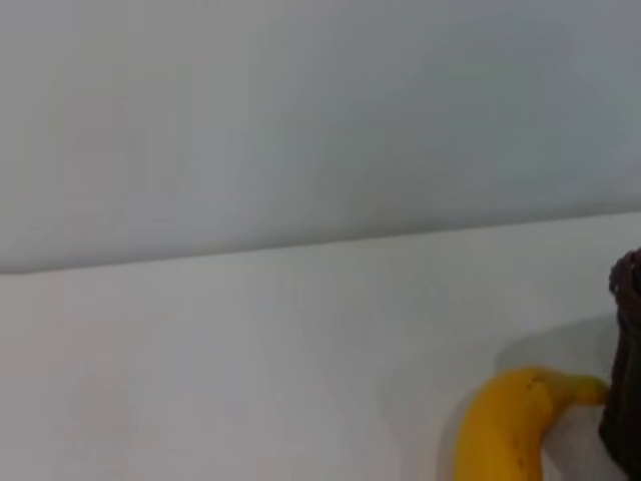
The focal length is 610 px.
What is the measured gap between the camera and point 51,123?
0.348m

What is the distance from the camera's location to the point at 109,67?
335 millimetres

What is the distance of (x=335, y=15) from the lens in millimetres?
348

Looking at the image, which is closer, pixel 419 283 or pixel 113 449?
pixel 113 449

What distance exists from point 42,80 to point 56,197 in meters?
0.079

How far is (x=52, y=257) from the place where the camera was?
16.09 inches

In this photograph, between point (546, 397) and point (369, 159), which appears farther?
point (369, 159)

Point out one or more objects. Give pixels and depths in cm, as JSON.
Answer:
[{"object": "black basket", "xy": [629, 361], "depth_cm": 28.1}, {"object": "banana", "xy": [507, 432], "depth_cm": 28.4}, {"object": "grey wall", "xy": [321, 111], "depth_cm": 38.9}]

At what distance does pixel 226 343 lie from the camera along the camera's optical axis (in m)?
0.364

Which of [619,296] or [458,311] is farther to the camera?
[458,311]

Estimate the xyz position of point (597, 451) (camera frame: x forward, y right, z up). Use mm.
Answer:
(325, 149, -110)

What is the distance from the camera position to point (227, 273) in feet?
1.361

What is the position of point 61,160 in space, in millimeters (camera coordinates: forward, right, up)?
(365, -149, 49)

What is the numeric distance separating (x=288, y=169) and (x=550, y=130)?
20.1 cm

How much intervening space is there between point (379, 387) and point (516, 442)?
3.43 inches

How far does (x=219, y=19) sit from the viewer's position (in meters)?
0.332

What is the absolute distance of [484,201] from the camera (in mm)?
486

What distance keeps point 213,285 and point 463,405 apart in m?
0.173
